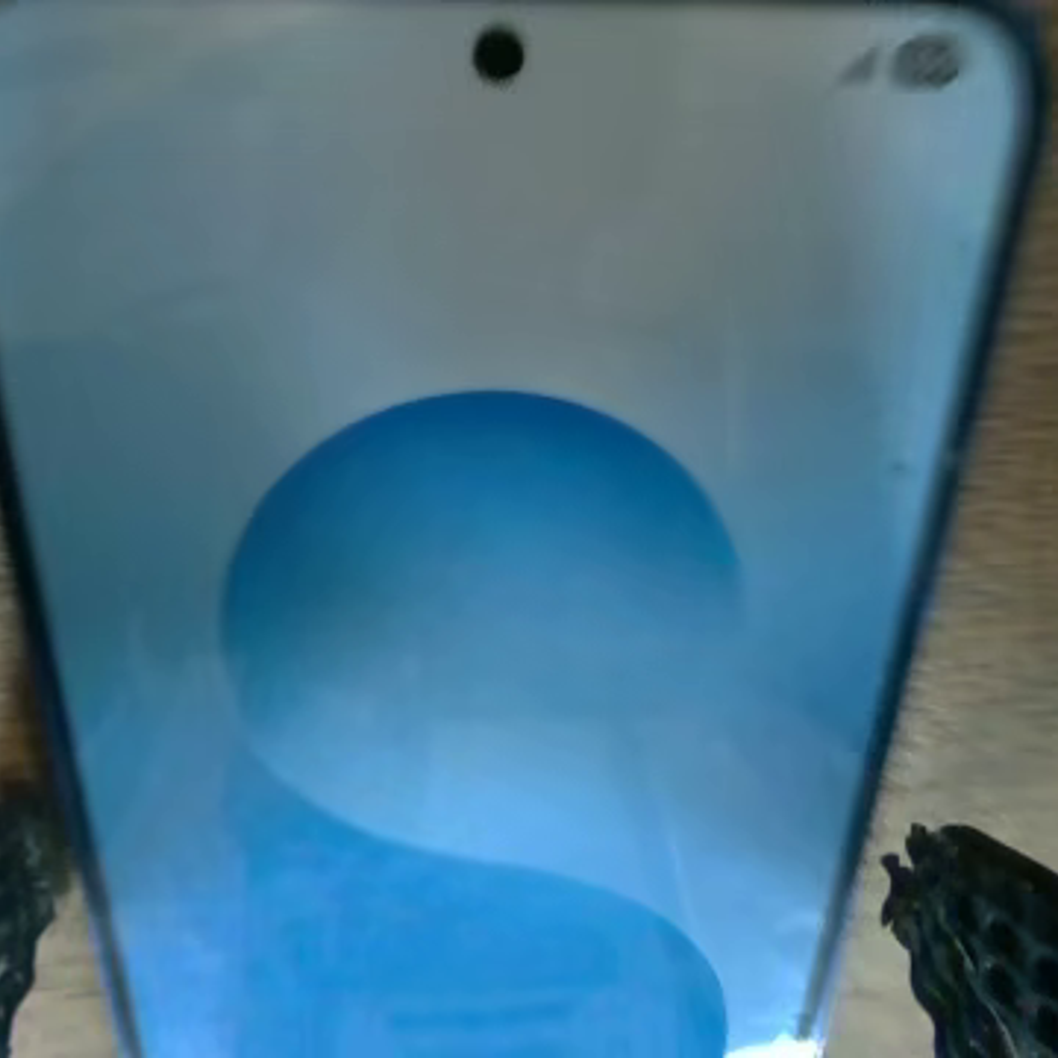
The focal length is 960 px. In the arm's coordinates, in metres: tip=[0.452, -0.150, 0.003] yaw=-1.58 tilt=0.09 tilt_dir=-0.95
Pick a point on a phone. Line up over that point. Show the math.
Phone: at (477, 298)
Where the gripper would land: (479, 866)
Error right in the image ≈ -0.001 m
Error up in the image ≈ 0.056 m
Image right, in the arm's axes = (cos(yaw), sin(yaw)) = (cos(-1.58), sin(-1.58)) = (-0.009, -1.000)
Image up, in the arm's axes = (-sin(yaw), cos(yaw)) = (1.000, -0.009)
Move = error right × image right + error up × image up = -0.001 × (-0.009, -1.000) + 0.056 × (1.000, -0.009) = (0.056, 0.000) m
Target = tip + move = (0.452, -0.150) + (0.056, 0.000) = (0.508, -0.150) m
Length of the move = √(0.056² + 0.000²) = 0.056 m
Lined up before the move (within 0.02 m)? 0.056 ≥ 0.02, so no
